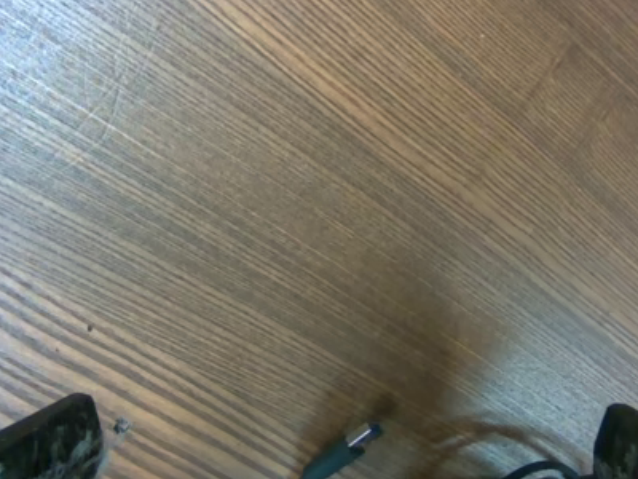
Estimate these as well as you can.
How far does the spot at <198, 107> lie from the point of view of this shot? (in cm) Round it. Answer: Approx. 20 centimetres.
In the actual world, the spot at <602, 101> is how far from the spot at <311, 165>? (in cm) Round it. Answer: Approx. 15 centimetres.
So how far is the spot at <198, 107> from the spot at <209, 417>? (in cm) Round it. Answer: Approx. 13 centimetres.
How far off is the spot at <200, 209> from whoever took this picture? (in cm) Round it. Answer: Approx. 21 centimetres.
